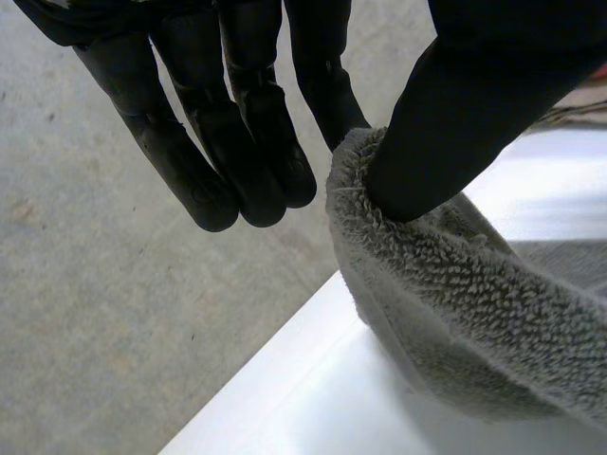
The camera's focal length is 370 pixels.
(1) How far away from the viewer does the spot at column 65, row 206 sit (centimetres)? Leave out the unit.
Solution: 54.6
(2) How far away from the viewer does the spot at column 138, row 419 sit (centimetres)? Leave out the unit.
Solution: 58.8
(3) How far away from the viewer does the spot at column 27, row 201 sit (centimetres)? Leave out the unit.
Solution: 52.8
(4) How far away from the viewer does the spot at column 310, row 314 sit (centimetres)? Leave out the unit.
Solution: 64.5
(5) How far away from the viewer does the spot at column 295, row 364 sit (centimetres)? Leave out the unit.
Solution: 54.9
(6) How far away from the viewer does the spot at column 323, row 297 sit (centimetres)? Leave out the unit.
Solution: 66.5
(7) How far does the spot at column 67, row 74 lie from the point of view of this shot (centimetres)? Leave out the unit.
Solution: 54.1
